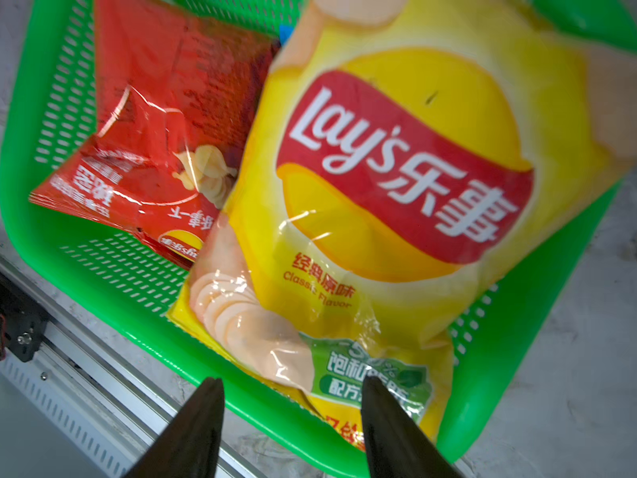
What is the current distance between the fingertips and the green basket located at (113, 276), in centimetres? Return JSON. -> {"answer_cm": 19.0}
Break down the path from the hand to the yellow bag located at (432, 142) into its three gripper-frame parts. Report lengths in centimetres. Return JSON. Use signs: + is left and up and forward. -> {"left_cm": -4.4, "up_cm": 7.5, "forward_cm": 2.7}
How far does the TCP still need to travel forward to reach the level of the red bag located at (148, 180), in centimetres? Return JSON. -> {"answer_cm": 14.0}
